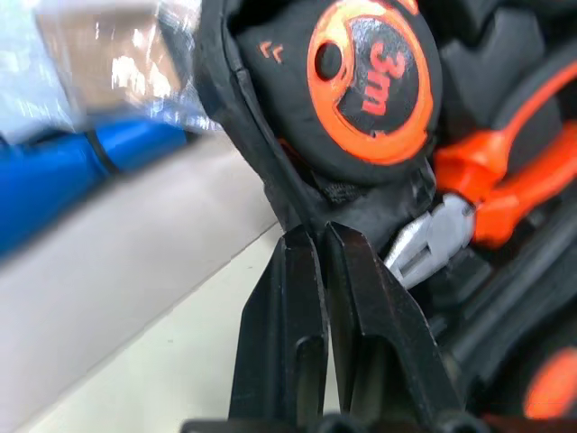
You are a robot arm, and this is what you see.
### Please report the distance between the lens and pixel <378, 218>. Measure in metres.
It's roughly 0.108 metres from the lens.

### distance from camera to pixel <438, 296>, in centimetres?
11.5 centimetres or so.

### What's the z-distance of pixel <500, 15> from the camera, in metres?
Around 0.115 metres.

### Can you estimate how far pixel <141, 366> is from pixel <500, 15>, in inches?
Just about 7.4 inches.

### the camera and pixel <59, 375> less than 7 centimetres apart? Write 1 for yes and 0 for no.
0

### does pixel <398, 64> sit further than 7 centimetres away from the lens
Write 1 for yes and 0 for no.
1

